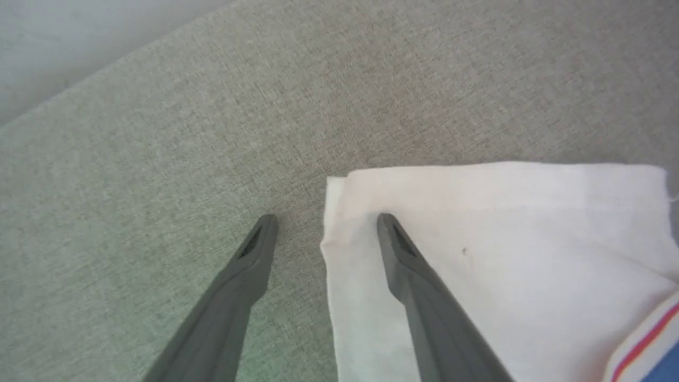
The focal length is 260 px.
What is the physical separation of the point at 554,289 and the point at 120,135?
0.627 feet

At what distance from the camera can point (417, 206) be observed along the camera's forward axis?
0.106m

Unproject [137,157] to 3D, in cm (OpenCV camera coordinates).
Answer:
(-8.5, -1.9, 10.7)

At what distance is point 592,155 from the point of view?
0.372 feet

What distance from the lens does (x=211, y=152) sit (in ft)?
0.346

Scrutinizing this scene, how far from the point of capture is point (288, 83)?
113 mm

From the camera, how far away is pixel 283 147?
4.18 inches

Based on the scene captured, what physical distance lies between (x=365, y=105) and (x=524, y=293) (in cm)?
10.2

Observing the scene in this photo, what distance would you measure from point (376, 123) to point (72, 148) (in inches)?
5.13

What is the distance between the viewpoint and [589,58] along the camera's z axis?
0.403 ft

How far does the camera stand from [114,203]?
10.5cm

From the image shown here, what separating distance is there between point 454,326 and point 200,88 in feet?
0.417

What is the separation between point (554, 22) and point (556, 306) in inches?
5.33

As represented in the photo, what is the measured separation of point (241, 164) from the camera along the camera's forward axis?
0.343 feet

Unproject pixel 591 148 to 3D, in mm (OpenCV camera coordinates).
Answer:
(116, -25, 114)

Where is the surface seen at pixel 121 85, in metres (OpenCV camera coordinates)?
(-0.095, -0.052, 0.109)

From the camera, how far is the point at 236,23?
0.374ft

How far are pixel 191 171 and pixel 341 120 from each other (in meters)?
0.065
